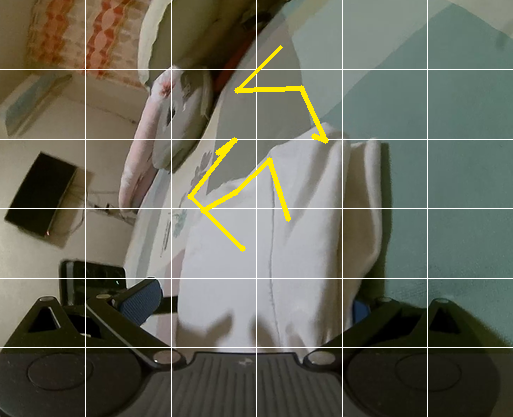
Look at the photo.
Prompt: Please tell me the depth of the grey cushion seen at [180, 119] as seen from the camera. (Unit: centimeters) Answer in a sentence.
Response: Its depth is about 66.7 centimeters.

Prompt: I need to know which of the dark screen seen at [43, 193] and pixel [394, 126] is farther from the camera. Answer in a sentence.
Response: The dark screen seen at [43, 193] is the farther one.

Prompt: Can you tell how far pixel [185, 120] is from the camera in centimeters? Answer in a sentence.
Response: It's about 64.7 centimeters away.

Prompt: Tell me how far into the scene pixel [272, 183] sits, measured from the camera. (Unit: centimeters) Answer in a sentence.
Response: Pixel [272, 183] sits about 18.6 centimeters away.

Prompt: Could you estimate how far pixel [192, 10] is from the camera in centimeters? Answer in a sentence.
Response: That's 50.5 centimeters.

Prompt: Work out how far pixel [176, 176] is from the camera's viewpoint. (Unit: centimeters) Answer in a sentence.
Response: The camera is 76.6 centimeters from pixel [176, 176].

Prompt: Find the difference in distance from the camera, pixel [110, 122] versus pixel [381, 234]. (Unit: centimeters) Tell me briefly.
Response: Estimated 232.3 centimeters.

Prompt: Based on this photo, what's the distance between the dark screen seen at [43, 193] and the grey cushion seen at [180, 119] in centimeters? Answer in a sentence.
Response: The distance is about 185.1 centimeters.

